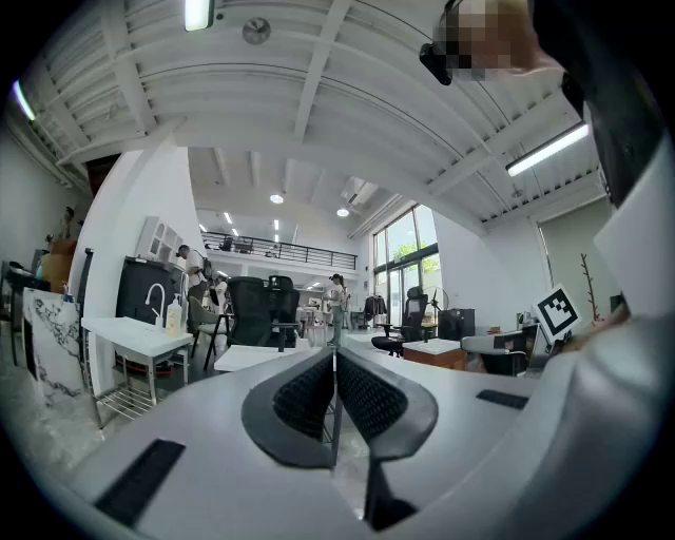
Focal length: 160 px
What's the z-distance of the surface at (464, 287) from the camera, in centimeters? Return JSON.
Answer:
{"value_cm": 290.3}
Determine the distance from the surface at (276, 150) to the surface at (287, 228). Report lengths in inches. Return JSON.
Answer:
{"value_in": 226.3}
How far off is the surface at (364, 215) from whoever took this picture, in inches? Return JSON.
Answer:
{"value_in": 263.9}
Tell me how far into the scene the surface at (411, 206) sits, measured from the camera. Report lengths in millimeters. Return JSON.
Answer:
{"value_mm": 4862}
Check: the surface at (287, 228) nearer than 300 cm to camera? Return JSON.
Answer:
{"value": false}
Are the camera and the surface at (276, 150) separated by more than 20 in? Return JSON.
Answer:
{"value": true}
